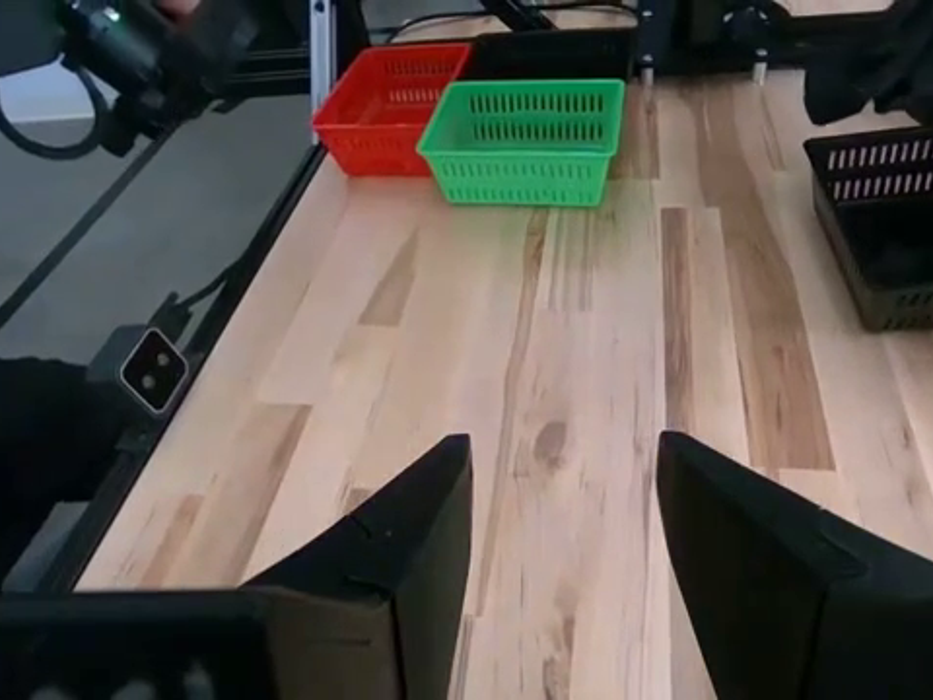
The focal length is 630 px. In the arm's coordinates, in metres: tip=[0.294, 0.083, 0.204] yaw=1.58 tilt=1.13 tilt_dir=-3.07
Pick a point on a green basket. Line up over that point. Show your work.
Green basket: pixel (510, 166)
Going straight down, the gripper lands: below the picture
Offset right in the picture ≈ -0.033 m
Offset up in the picture ≈ 0.370 m
Picture right, in the arm's axes = (cos(yaw), sin(yaw)) = (cos(1.58), sin(1.58)) = (-0.009, 1.000)
Picture up, in the arm's axes = (-sin(yaw), cos(yaw)) = (-1.000, -0.009)
Move = offset right * picture right + offset up * picture up = -0.033 * (-0.009, 1.000) + 0.370 * (-1.000, -0.009) = (-0.370, -0.036) m
Goal = tip + move = (0.294, 0.083) + (-0.370, -0.036) = (-0.076, 0.047) m
Length of the move = sqrt((-0.370)^2 + (-0.036)^2) = 0.372 m
Lined up before the move (within 0.02 m)? 0.372 >= 0.02, so no
